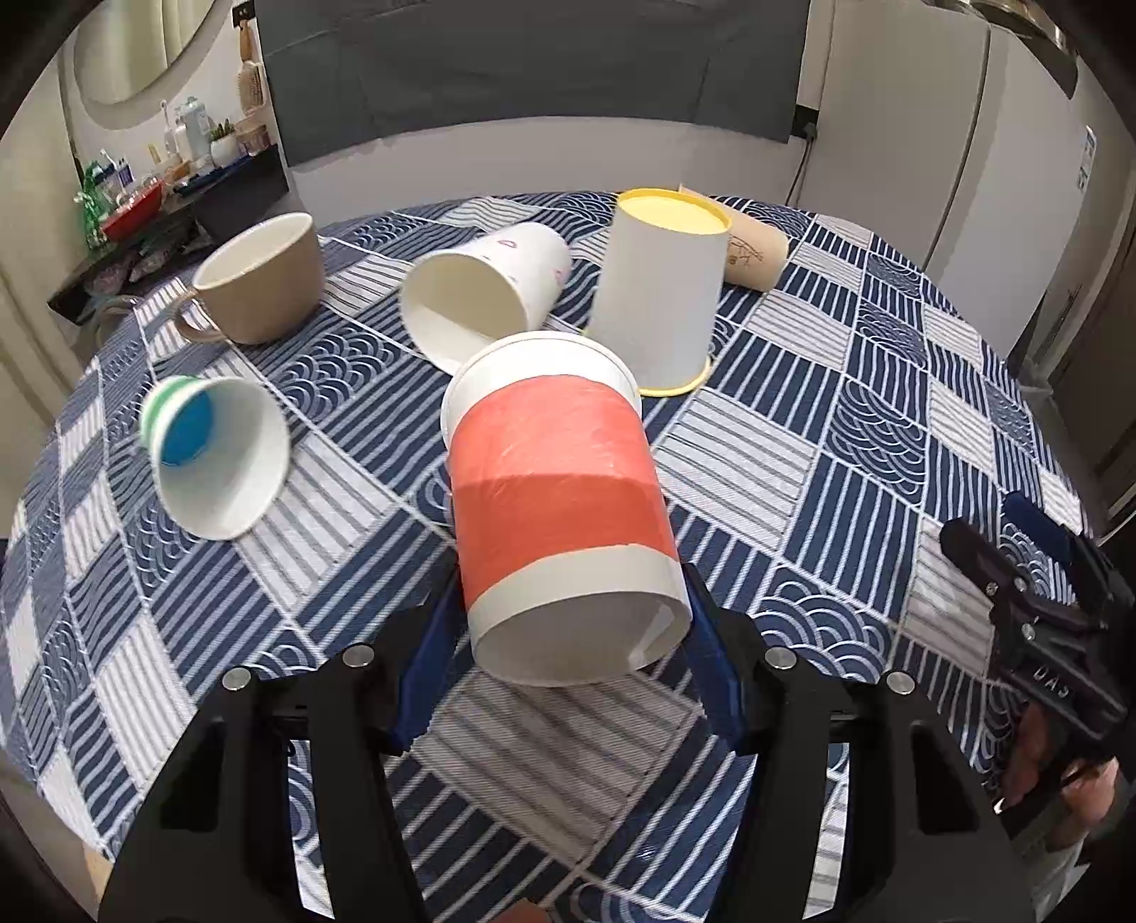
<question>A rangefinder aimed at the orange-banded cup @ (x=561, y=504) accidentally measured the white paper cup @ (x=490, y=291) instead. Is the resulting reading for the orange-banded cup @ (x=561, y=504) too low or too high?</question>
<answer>too high</answer>
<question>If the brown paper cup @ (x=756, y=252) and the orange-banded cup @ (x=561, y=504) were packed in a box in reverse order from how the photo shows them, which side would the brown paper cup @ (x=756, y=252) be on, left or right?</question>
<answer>left</answer>
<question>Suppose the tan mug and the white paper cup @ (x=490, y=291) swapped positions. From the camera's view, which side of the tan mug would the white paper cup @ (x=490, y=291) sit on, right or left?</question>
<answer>left</answer>
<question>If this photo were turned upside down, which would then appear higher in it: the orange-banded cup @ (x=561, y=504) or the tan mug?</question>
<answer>the orange-banded cup</answer>
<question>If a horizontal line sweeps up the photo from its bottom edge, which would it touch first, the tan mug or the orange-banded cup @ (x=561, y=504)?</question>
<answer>the orange-banded cup</answer>
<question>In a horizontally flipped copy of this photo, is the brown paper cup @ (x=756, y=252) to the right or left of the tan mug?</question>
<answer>left</answer>
